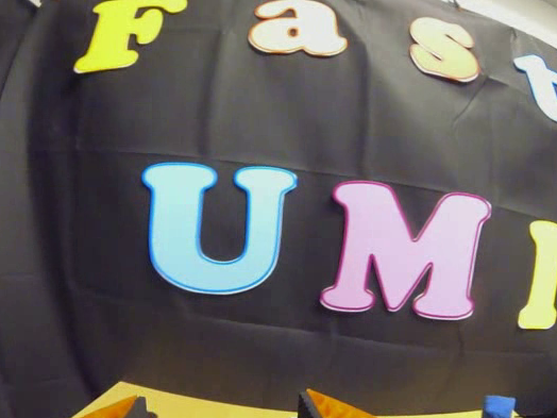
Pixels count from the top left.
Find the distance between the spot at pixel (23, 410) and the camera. 598 millimeters
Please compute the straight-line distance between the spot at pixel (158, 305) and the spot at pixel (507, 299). 845 millimeters
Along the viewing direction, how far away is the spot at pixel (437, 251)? 703 millimeters
